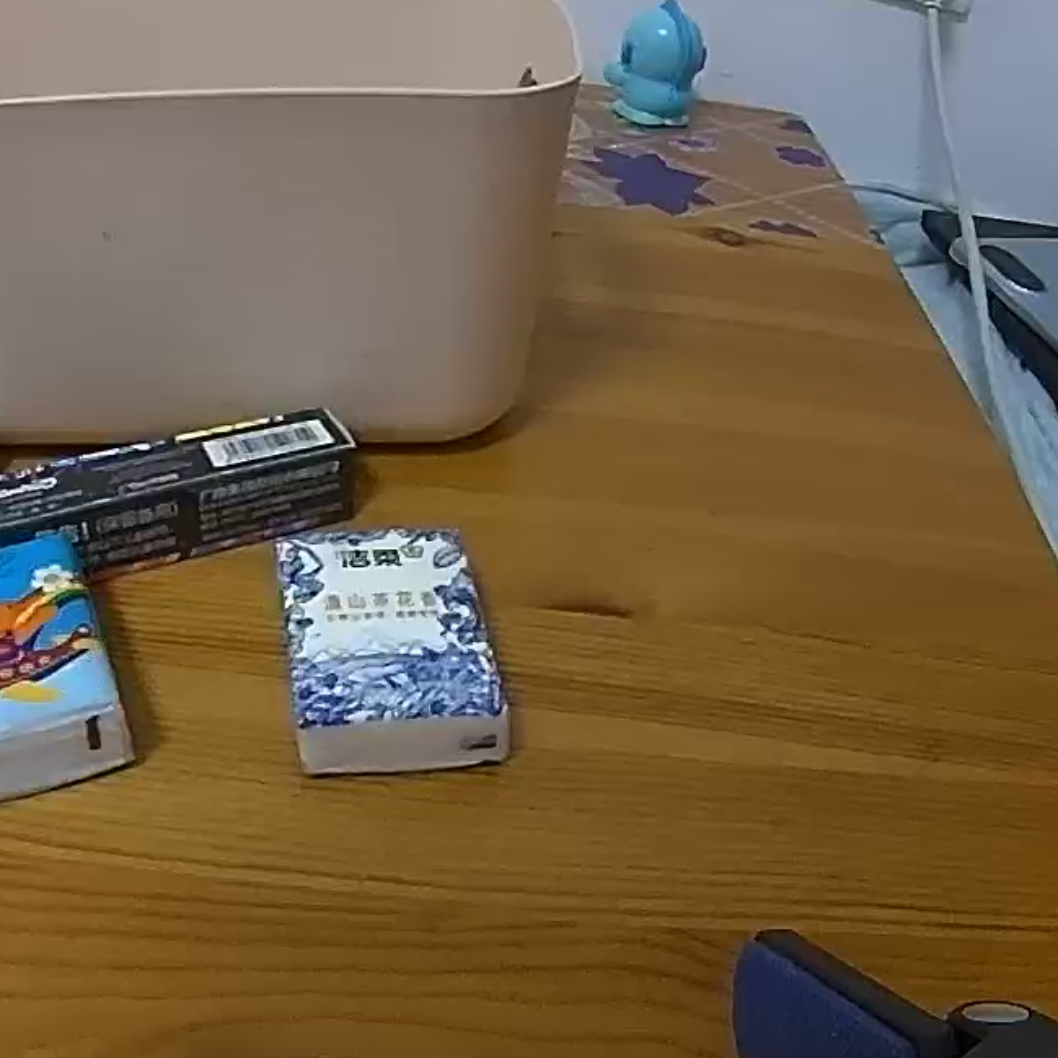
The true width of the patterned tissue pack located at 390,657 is 2 inches.
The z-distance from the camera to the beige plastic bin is 11 inches.
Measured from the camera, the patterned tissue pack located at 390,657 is 11 inches away.
